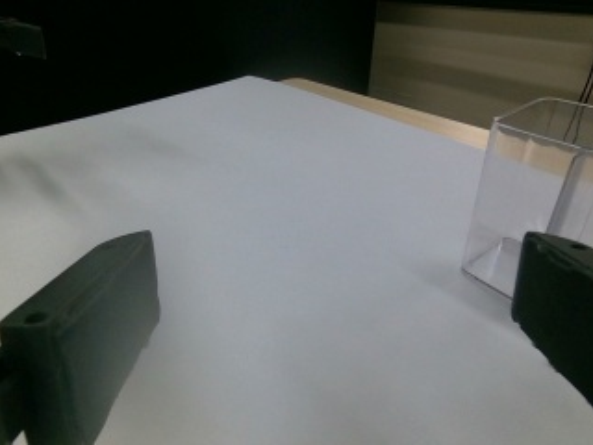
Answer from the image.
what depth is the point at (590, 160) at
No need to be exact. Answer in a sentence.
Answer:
Seen from the camera, the point at (590, 160) lies at a depth of 17 centimetres.
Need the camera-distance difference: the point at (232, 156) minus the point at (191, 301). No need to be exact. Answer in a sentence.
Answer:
The depth gap between the point at (191, 301) and the farther point at (232, 156) is 17 centimetres.
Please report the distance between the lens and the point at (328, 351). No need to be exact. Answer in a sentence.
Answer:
The camera sees the point at (328, 351) at a depth of 21 centimetres.
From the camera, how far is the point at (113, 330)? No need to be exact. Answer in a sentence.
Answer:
In this image, the depth of the point at (113, 330) is roughly 7 centimetres.
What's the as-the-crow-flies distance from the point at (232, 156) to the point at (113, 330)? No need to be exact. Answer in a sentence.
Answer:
The point at (232, 156) and the point at (113, 330) sit about 37 centimetres from each other.
